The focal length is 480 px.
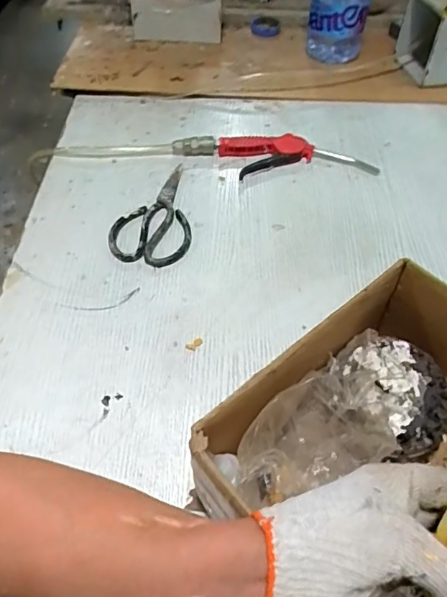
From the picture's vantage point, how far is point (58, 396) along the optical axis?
1.543 feet

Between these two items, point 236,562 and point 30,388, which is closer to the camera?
point 236,562

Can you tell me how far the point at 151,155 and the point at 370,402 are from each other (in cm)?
49.2

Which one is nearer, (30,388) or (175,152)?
(30,388)

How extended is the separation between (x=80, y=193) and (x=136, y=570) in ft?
1.69

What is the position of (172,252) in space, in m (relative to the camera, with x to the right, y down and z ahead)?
(-0.062, -0.057, 0.586)

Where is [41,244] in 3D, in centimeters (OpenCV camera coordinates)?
(-22.3, -6.6, 58.6)

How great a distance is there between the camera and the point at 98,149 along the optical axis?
0.71m

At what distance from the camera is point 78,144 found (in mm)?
727

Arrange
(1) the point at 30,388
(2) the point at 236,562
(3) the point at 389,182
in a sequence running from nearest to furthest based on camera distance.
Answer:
(2) the point at 236,562
(1) the point at 30,388
(3) the point at 389,182

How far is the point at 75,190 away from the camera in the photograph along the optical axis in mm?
650

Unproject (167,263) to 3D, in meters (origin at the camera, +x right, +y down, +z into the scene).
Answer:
(-0.069, -0.042, 0.581)

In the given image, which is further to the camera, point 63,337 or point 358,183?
point 358,183

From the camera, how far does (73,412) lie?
1.506 feet

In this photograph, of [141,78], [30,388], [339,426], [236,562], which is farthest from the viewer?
[141,78]

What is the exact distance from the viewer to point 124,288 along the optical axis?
0.56 m

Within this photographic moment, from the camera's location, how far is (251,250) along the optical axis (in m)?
0.60

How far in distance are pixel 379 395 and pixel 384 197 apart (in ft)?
1.21

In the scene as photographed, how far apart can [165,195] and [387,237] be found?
0.30 metres

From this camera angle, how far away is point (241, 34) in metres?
1.00

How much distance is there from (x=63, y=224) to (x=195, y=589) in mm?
482

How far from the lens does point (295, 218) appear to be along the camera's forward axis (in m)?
0.64

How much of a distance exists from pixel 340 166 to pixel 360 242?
0.569ft
